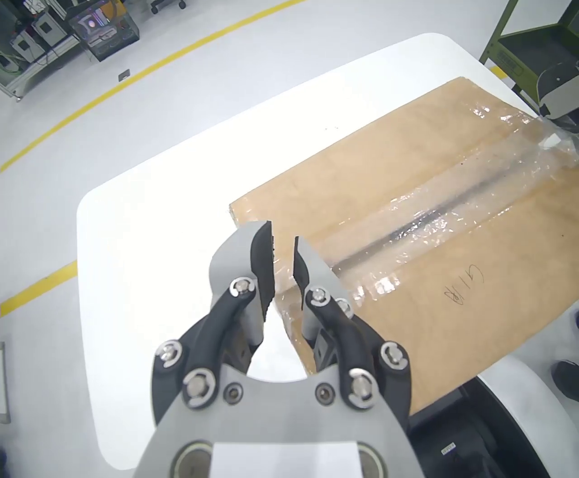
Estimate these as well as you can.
Q1. Depth-wise, how much farther is the point at column 372, row 43 than the point at column 344, row 311?
[A] 82.9 cm
[B] 121.7 cm
A1. [B] 121.7 cm

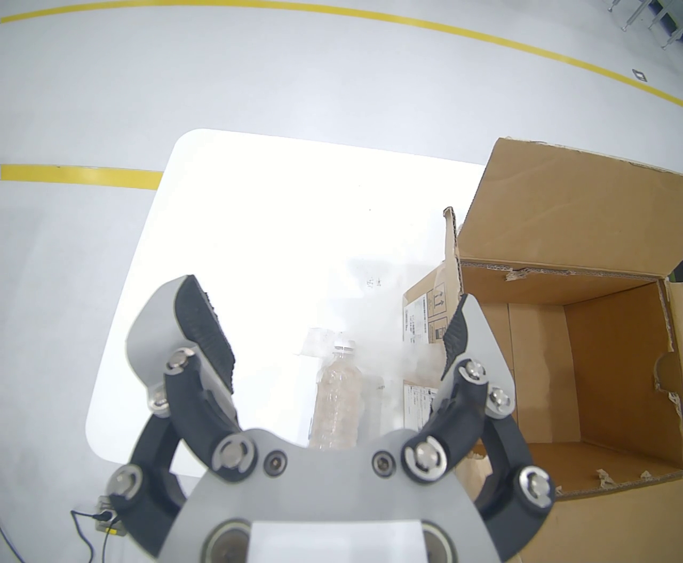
Q2. Depth-wise, how much farther is the point at column 215, row 12 than the point at column 584, row 248?
[A] 237.4 cm
[B] 123.6 cm
[C] 64.3 cm
A2. [B] 123.6 cm

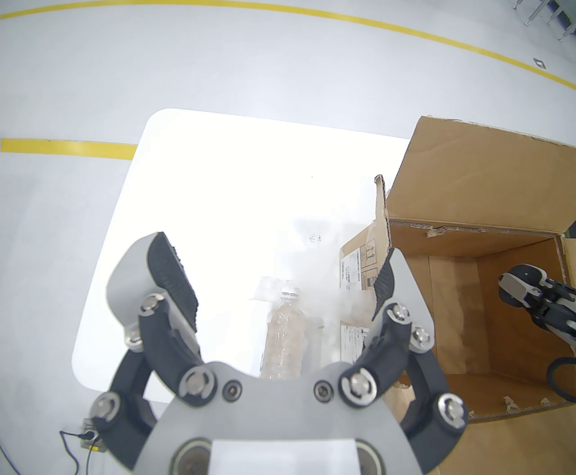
Q3. Depth-wise, how much farther is the point at column 47, row 294 than the point at column 320, row 360?
[A] 88.2 cm
[B] 55.5 cm
A3. [B] 55.5 cm

